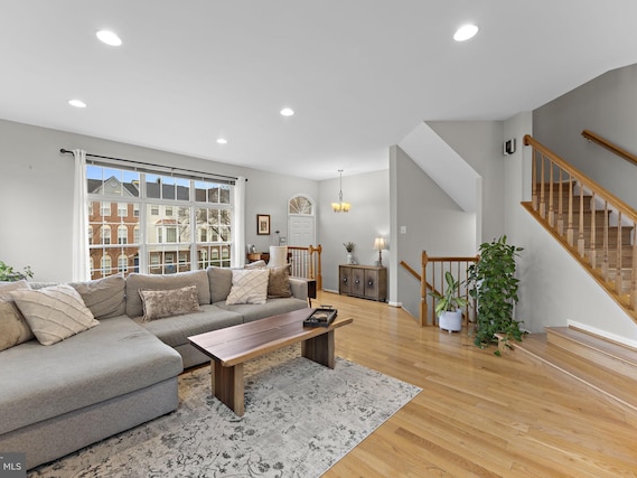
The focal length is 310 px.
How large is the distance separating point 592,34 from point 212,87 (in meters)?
3.02

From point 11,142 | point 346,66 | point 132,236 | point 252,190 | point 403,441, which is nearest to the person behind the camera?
point 403,441

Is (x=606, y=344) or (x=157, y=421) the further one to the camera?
(x=606, y=344)

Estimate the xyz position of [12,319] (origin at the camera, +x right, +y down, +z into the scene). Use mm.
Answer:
(-2103, 552, 2017)

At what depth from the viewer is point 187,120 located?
3588 millimetres

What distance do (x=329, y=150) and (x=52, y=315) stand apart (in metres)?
4.03

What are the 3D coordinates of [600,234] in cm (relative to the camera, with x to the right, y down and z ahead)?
(313, -5, 354)

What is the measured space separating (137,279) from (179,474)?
198cm

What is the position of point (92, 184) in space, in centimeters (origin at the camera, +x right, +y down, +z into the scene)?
(-319, -77, 417)

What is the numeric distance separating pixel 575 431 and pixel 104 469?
272 centimetres

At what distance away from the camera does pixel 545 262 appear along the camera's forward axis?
3.43 metres

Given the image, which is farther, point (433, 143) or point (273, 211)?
point (273, 211)

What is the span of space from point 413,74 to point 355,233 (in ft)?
13.8

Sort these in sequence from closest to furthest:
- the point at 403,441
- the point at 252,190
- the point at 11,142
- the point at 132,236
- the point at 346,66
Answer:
1. the point at 403,441
2. the point at 346,66
3. the point at 11,142
4. the point at 132,236
5. the point at 252,190

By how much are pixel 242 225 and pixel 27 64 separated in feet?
12.0

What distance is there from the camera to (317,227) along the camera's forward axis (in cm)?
731

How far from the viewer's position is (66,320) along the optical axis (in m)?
2.23

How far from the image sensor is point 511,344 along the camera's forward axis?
3.11 meters

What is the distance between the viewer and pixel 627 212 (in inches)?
103

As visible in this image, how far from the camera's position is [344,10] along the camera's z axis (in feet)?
6.35

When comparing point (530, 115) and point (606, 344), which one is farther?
point (530, 115)

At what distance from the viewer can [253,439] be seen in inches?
71.5

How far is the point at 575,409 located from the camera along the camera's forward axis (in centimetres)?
217
